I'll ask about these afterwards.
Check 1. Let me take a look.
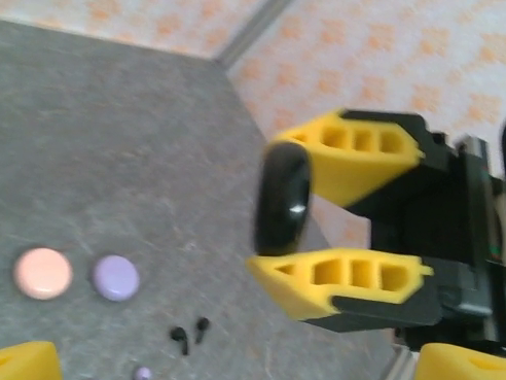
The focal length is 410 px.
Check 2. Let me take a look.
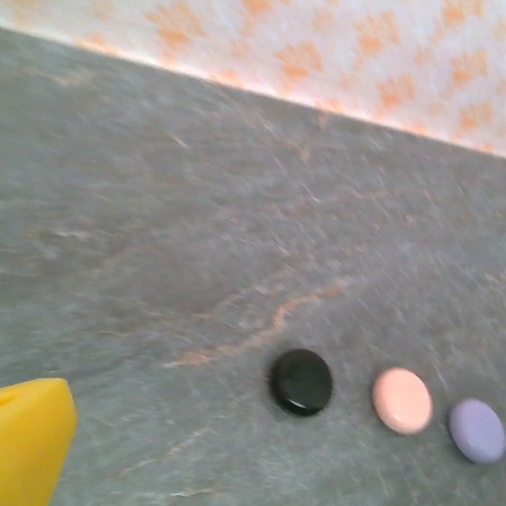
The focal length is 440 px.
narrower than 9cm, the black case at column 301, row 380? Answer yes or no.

yes

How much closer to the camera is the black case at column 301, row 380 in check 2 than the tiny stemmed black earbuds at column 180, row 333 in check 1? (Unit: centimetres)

13.9cm

